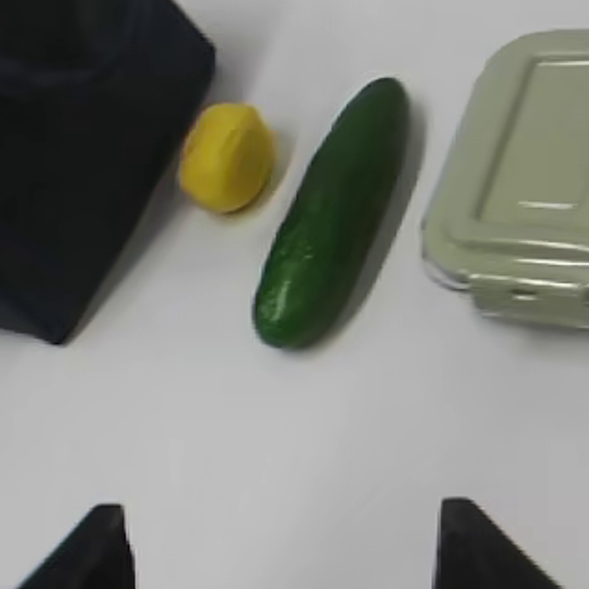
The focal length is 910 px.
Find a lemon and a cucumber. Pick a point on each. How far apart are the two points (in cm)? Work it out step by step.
Lemon: pixel (226, 171), depth ≈ 48.3 cm
Cucumber: pixel (325, 239), depth ≈ 42.8 cm
Difference in the image plane ≈ 6.7 cm
Depth difference = 48.3 - 42.8 = 5.5 cm
Distance = √(difference in the image plane² + depth difference²) = √(6.7² + 5.5²) = 8.7 cm
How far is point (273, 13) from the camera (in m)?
0.588
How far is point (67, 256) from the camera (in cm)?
48.6
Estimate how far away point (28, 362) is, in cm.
51.2
